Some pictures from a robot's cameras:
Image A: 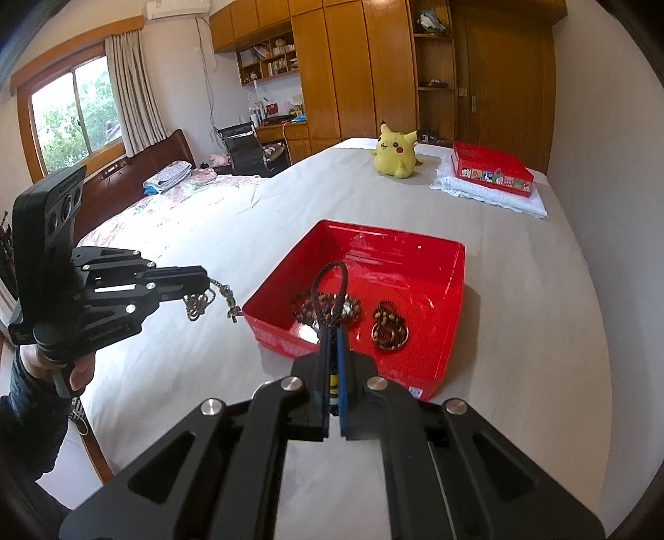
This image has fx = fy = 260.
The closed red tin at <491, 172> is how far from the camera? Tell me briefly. That's 57.3 cm.
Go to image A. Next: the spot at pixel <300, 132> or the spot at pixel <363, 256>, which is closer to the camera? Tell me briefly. The spot at pixel <363, 256> is closer to the camera.
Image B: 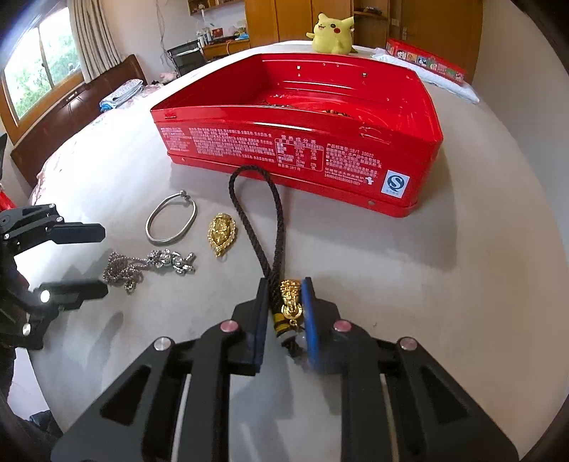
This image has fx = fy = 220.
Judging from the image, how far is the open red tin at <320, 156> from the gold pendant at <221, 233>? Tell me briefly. Somewhere around 8.3 cm.
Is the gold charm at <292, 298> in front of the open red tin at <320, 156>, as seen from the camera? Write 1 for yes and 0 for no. 1
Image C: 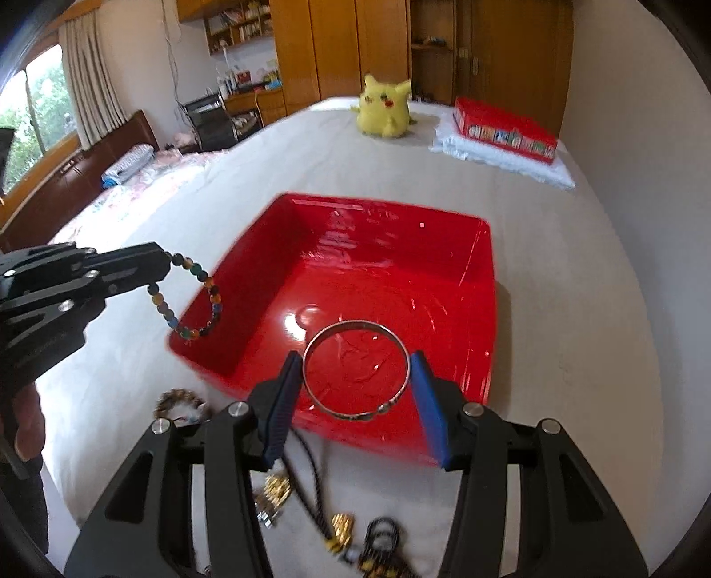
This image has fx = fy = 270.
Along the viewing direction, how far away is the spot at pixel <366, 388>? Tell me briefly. Around 22.5 cm.
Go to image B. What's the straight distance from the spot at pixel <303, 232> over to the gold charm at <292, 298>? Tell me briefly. Close to 4.8 cm.
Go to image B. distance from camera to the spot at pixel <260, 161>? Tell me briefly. 15.8 cm or so.
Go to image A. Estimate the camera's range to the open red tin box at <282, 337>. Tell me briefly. The depth is 28.1 cm.
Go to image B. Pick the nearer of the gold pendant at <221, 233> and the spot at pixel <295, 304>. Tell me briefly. Should be the spot at pixel <295, 304>.
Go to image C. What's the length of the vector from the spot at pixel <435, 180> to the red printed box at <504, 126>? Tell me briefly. Close to 25.9 cm.
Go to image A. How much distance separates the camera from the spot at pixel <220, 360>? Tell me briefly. Looks like 32.0 cm.
